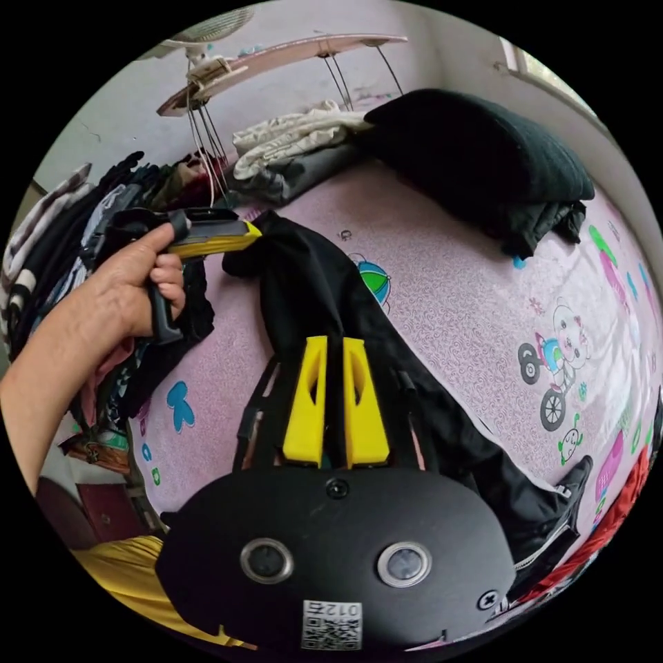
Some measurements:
**Taking the point at column 491, row 229 as the closer one, how much farther is the point at column 350, row 164 (inches)? Answer in a sentence.**
In this image, the point at column 350, row 164 is behind the point at column 491, row 229 by roughly 4 in.

**The point at column 164, row 372 — depth (inches)? Answer in a sentence.**
From the lens, the point at column 164, row 372 is about 9 in away.

**Please estimate how far the point at column 164, row 372 lies from the point at column 350, row 164. Answer in inches. Answer in a sentence.**
Going straight from the point at column 164, row 372 to the point at column 350, row 164 covers 18 in.

